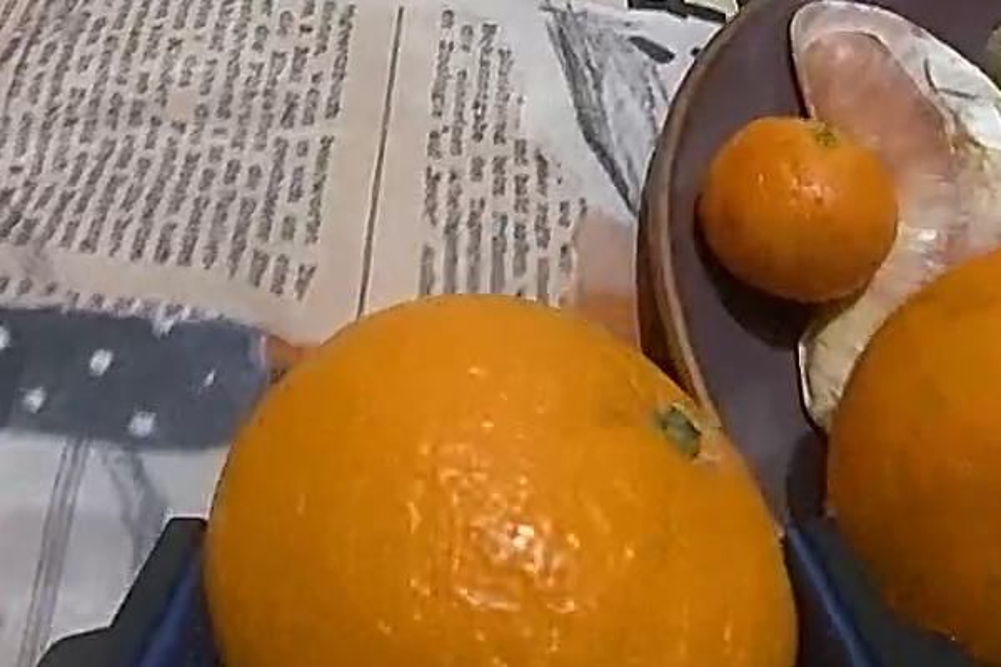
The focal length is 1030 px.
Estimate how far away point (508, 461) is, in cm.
8.7
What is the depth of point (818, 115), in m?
0.20
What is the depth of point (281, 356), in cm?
15.0
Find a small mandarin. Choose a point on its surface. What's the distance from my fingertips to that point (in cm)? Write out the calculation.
Where the fingertips would meet: at (509, 543), depth ≈ 13.1 cm
Small mandarin: at (799, 212), depth ≈ 16.1 cm
Ahead = object depth - fingertip depth = 16.1 - 13.1 = 3.0 cm
Right of the fingertips ≈ 4.7 cm
Down from the fingertips ≈ -4.5 cm
Total distance = √(ahead² + right² + down²) = √(3.0² + 4.7² + (-4.5)²) = 7.2 cm
